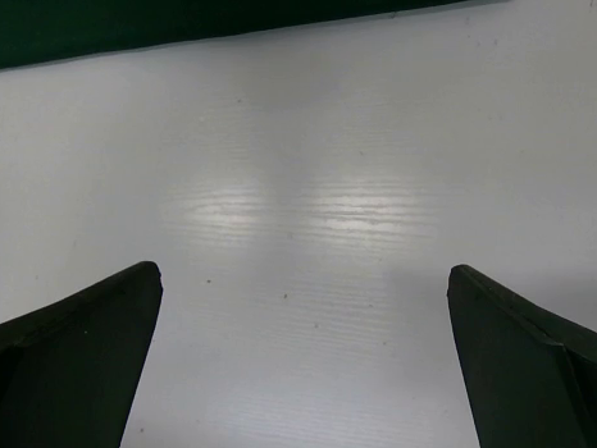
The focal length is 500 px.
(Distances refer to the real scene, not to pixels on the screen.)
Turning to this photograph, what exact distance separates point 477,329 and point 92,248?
349mm

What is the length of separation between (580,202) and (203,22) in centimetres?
28.0

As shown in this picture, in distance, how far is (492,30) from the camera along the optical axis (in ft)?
0.98

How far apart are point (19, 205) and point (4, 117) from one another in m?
0.08

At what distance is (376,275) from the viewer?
1.058 ft

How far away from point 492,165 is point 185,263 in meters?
0.22

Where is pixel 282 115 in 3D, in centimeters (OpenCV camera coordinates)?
(-1.1, -7.5, 34.7)

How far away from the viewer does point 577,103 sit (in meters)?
0.28

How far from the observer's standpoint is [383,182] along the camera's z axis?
32.2cm

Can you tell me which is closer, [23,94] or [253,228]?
[253,228]

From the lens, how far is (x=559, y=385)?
0.08 meters

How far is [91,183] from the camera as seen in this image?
0.41m

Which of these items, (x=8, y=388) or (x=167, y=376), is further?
(x=167, y=376)

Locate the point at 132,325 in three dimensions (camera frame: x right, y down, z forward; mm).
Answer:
(-43, 26, 132)

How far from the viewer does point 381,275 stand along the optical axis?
1.053 feet

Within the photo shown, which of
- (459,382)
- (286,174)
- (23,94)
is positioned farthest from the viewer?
(23,94)

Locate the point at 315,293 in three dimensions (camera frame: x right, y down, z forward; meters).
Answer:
(0.012, 0.046, 0.336)

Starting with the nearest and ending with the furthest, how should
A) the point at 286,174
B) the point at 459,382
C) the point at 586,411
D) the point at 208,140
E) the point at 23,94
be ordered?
the point at 586,411 → the point at 459,382 → the point at 286,174 → the point at 208,140 → the point at 23,94

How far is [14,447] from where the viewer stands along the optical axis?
0.274ft

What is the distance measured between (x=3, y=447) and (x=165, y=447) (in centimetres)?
32.6

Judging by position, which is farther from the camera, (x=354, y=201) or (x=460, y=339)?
(x=354, y=201)

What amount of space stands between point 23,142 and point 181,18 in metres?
0.18

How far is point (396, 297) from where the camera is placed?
31.7 centimetres
